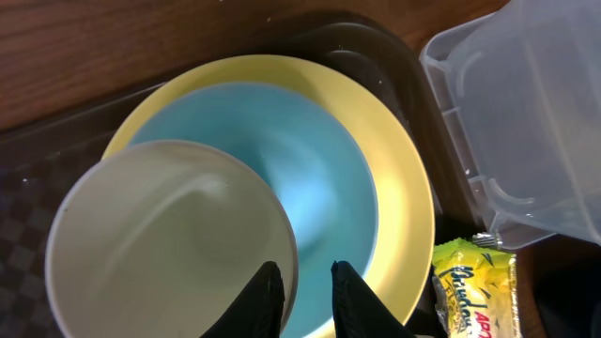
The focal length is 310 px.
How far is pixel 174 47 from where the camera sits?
0.604 feet

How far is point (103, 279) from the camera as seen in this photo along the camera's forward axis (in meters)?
0.112

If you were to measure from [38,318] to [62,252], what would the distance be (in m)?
0.119

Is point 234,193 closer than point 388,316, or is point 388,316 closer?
point 388,316

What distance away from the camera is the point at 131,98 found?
179 millimetres

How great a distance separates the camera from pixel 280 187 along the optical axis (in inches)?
6.59

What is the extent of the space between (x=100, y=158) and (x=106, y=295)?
0.097 metres

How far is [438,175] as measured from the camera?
18.4 cm

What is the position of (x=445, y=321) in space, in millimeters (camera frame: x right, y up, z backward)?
(83, -88, -176)

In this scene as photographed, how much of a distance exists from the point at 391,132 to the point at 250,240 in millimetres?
95

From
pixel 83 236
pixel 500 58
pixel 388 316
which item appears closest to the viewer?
pixel 388 316

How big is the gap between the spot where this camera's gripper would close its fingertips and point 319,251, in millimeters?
76

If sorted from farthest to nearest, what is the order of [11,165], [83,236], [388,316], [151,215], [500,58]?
[11,165]
[500,58]
[151,215]
[83,236]
[388,316]

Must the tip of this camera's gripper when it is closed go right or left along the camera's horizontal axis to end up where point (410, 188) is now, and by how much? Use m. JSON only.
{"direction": "right", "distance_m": 0.061}

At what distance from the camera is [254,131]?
15.6 cm

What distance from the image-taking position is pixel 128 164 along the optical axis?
0.110 meters

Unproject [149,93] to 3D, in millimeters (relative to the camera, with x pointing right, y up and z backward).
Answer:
(-90, 45, -179)

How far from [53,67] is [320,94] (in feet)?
0.524

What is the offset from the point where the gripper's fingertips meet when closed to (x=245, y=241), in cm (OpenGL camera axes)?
(-2.6, 0.0, -4.7)

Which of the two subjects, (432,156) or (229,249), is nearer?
(229,249)

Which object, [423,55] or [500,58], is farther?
[423,55]

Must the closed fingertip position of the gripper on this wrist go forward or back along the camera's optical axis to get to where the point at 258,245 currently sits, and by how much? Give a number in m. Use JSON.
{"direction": "forward", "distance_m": 0.044}

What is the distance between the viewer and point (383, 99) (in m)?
0.186

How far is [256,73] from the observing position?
0.548ft

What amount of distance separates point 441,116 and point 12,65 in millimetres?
255

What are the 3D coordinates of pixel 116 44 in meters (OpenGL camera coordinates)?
(-0.112, 0.075, -0.182)

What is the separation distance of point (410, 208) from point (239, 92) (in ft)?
0.365
